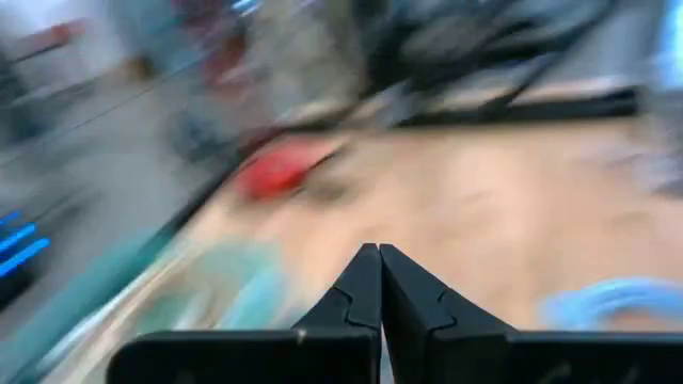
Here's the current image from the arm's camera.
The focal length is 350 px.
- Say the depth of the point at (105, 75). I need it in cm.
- 236.5 centimeters
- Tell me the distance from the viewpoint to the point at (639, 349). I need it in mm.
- 35 millimeters
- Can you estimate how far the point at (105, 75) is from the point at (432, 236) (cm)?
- 274.9 centimeters
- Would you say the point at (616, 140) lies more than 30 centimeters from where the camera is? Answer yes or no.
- yes
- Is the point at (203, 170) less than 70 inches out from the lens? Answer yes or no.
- no
